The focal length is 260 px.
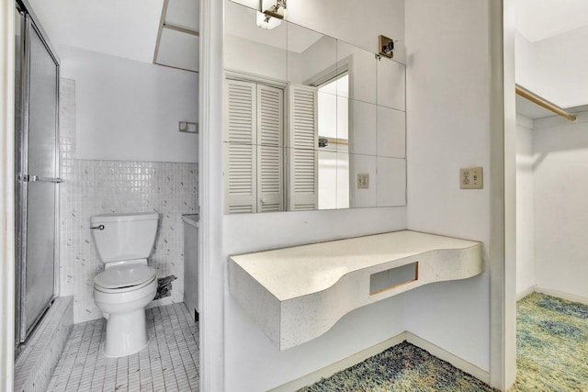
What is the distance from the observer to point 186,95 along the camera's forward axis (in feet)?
8.36

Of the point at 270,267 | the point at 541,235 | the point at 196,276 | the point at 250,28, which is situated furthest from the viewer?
the point at 541,235

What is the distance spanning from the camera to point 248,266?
1026 millimetres

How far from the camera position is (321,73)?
1428 millimetres

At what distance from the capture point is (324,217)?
144cm

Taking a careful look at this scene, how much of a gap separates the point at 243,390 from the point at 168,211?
5.76ft

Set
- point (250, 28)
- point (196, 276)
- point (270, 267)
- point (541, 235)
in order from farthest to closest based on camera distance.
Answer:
point (541, 235) → point (196, 276) → point (250, 28) → point (270, 267)

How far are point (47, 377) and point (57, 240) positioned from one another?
40.3 inches

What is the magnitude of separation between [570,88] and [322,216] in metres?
2.47

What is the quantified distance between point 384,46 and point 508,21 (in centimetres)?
62

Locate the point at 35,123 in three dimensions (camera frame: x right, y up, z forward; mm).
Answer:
(-1573, 441, 1562)

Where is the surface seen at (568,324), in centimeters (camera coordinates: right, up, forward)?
(200, -94, 187)

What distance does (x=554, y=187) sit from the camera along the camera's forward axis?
2307mm

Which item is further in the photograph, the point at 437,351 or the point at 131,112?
the point at 131,112

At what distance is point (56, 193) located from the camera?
6.57 ft

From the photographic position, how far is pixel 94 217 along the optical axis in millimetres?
2029

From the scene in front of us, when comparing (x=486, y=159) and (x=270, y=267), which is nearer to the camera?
(x=270, y=267)

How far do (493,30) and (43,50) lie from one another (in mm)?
2693

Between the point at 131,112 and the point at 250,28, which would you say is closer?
the point at 250,28

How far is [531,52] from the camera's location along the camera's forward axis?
7.39 ft

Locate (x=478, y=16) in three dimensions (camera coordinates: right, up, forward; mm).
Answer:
(985, 963, 1374)

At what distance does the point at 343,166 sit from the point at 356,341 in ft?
3.44

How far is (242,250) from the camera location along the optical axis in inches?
47.2
